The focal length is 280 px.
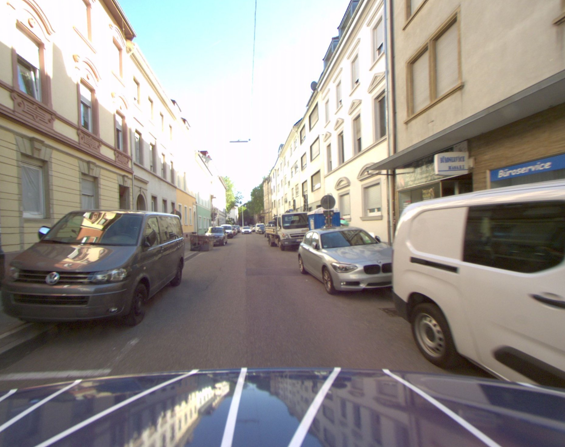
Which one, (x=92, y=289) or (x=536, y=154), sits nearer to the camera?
(x=92, y=289)

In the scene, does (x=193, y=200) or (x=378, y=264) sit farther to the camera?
(x=193, y=200)

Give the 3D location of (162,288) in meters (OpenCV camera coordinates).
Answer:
(-2.59, 1.37, 5.51)

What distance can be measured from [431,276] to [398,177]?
9.28 meters

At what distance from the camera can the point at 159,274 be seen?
523 centimetres

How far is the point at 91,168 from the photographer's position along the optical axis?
9.51 m

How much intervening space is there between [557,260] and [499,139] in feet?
21.9

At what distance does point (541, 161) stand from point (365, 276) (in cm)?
419

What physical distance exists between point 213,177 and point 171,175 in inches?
959

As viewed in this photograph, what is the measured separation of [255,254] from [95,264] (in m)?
11.4

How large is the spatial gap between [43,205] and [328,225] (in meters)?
9.80

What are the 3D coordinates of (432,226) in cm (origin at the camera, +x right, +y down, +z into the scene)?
(153, 4, 316)

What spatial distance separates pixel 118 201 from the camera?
11699 millimetres

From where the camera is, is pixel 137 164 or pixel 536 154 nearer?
pixel 536 154

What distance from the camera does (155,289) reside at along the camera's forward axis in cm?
507

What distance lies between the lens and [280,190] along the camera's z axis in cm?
5164

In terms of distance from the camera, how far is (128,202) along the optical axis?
12887mm

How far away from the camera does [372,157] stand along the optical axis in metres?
14.0

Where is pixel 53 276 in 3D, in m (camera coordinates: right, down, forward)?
(-3.13, 0.72, 3.33)

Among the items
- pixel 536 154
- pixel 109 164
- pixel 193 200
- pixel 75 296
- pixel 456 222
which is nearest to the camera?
pixel 456 222

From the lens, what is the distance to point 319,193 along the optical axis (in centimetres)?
2359

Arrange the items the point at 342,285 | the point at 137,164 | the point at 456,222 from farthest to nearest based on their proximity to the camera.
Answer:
the point at 137,164 > the point at 342,285 > the point at 456,222

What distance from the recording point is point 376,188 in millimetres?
13999
